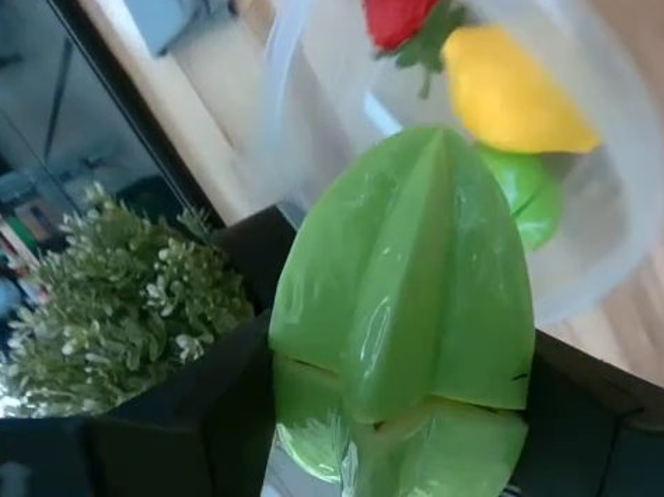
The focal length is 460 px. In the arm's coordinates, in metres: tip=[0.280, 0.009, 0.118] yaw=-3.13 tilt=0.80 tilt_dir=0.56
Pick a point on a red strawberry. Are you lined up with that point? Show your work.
Red strawberry: pixel (399, 14)
Where the gripper would land if lowered vertically: (550, 159)
Offset right in the picture ≈ -0.066 m
Offset up in the picture ≈ 0.040 m
Picture right, in the arm's axes = (cos(yaw), sin(yaw)) = (cos(-3.13), sin(-3.13)) = (-1.000, -0.012)
Picture up, in the arm's axes = (-sin(yaw), cos(yaw)) = (0.012, -1.000)
Move = offset right × picture right + offset up × picture up = -0.066 × (-1.000, -0.012) + 0.040 × (0.012, -1.000) = (0.066, -0.039) m
Target = tip + move = (0.280, 0.009) + (0.066, -0.039) = (0.346, -0.030) m
Distance to move = √(0.066² + (-0.039)²) = 0.077 m
Lined up (within 0.02 m)? 0.077 ≥ 0.02, so no
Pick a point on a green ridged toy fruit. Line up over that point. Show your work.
Green ridged toy fruit: pixel (408, 296)
Where the gripper would land if lowered vertically: (550, 159)
Offset right in the picture ≈ 0.013 m (as if seen from straight overhead; perspective puts the point's pixel left of the landing spot)
Offset up in the picture ≈ 0.031 m (as if seen from straight overhead; perspective puts the point's pixel below the landing spot)
Picture right, in the arm's axes = (cos(yaw), sin(yaw)) = (cos(-3.13), sin(-3.13)) = (-1.000, -0.012)
Picture up, in the arm's axes = (-sin(yaw), cos(yaw)) = (0.012, -1.000)
Move = offset right × picture right + offset up × picture up = 0.013 × (-1.000, -0.012) + 0.031 × (0.012, -1.000) = (-0.013, -0.031) m
Target = tip + move = (0.280, 0.009) + (-0.013, -0.031) = (0.267, -0.022) m
Distance to move = √((-0.013)² + (-0.031)²) = 0.034 m
Lined up to begin with (within 0.02 m)? 0.034 ≥ 0.02, so no
